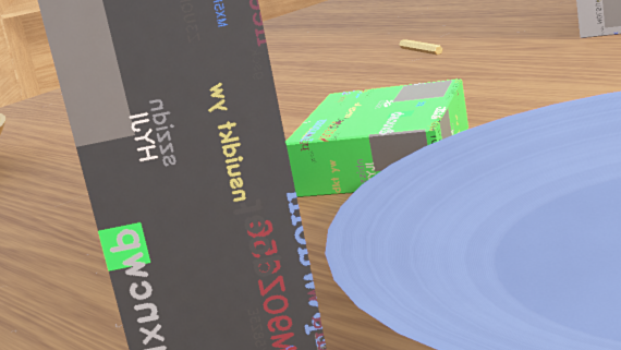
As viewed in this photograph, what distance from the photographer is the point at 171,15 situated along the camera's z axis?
9.96 inches

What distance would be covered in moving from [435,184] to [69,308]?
0.147 meters

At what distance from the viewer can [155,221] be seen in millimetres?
268

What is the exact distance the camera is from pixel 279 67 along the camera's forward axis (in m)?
0.748

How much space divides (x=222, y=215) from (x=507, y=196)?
15.2 cm

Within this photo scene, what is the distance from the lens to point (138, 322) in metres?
0.276

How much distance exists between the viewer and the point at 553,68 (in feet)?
1.943

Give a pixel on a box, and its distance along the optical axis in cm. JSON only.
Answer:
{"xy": [370, 133], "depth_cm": 43.5}

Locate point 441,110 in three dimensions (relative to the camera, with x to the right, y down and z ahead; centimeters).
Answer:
(5.8, -2.8, 45.0)

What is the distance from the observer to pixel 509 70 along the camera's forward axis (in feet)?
1.992

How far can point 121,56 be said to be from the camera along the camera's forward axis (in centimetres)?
25.5

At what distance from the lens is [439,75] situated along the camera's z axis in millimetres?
627

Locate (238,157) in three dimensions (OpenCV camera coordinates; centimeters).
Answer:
(-1.9, -0.5, 26.5)
